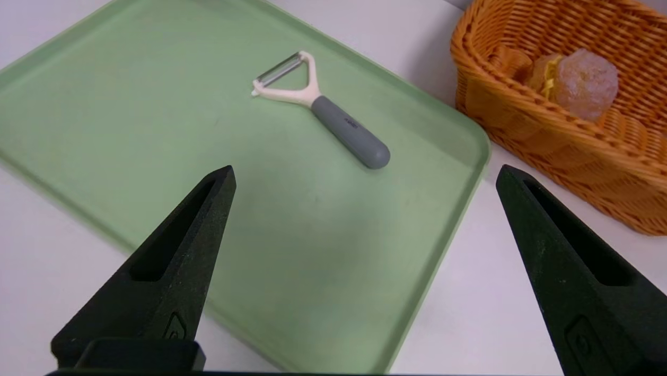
**Question:** Who's farther from the camera here, pixel column 282, row 182 or pixel column 325, row 60?
(a) pixel column 325, row 60 (b) pixel column 282, row 182
**Answer:** (a) pixel column 325, row 60

**Question:** What's the camera's distance to pixel column 553, row 350?
(a) 3.1 in (b) 10.2 in (c) 5.6 in (d) 18.3 in
**Answer:** (b) 10.2 in

**Question:** Need depth of pixel column 482, row 137 from the camera.
(a) 7.3 in (b) 12.7 in
**Answer:** (b) 12.7 in

**Question:** Could you estimate how far pixel column 196, row 180 is from the camera?
(a) 3.2 in (b) 10.9 in (c) 4.8 in (d) 7.2 in
**Answer:** (b) 10.9 in

**Question:** Based on this photo, what's the distance between pixel column 325, row 60 and pixel column 553, row 350?
(a) 12.7 in (b) 6.6 in
**Answer:** (a) 12.7 in

**Question:** Is pixel column 204, row 256 nearer to the camera than pixel column 474, row 83, or the other way round?
(a) pixel column 474, row 83 (b) pixel column 204, row 256
**Answer:** (b) pixel column 204, row 256

